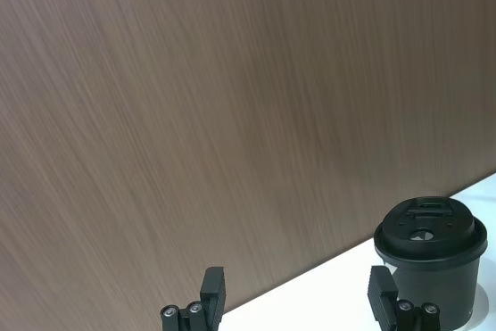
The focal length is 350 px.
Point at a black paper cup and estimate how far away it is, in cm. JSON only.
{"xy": [431, 237], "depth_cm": 27.1}
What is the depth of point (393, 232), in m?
0.29
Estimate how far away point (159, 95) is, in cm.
32.3
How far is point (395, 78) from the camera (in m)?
0.43
